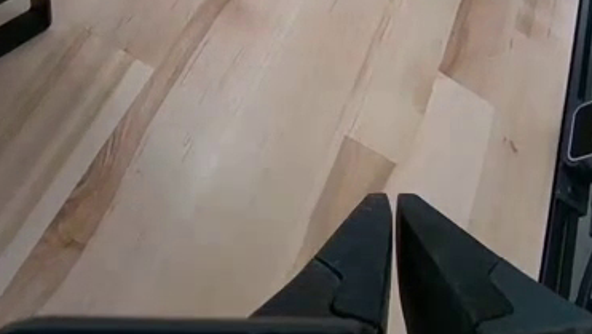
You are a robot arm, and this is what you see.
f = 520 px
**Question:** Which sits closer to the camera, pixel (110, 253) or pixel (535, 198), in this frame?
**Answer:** pixel (110, 253)

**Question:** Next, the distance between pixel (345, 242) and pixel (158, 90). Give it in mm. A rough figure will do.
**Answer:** 179 millimetres

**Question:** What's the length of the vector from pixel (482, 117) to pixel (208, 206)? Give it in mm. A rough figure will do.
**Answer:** 171 millimetres

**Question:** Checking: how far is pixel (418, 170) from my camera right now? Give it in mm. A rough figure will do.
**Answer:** 273 millimetres

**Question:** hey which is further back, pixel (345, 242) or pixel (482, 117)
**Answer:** pixel (482, 117)

